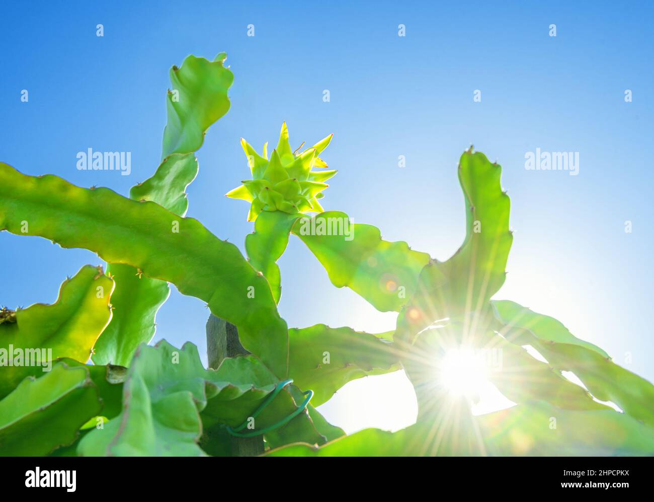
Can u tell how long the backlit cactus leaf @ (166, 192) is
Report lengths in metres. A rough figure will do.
0.35m
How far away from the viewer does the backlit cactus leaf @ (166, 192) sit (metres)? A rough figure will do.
0.85m
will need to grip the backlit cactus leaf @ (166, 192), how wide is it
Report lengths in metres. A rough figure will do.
0.06m
